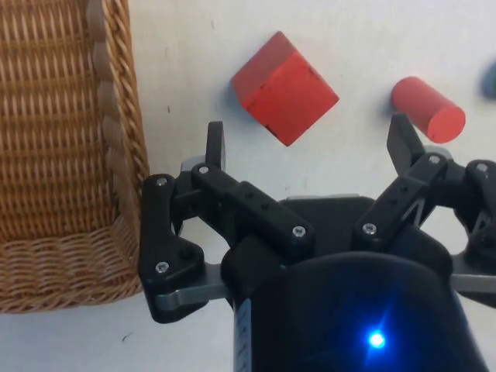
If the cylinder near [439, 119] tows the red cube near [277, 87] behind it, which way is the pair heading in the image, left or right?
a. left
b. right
b.
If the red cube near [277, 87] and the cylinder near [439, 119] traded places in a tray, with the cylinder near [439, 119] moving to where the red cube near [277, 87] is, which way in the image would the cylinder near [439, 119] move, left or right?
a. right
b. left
b.
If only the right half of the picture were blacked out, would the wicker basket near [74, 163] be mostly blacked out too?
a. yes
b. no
b.
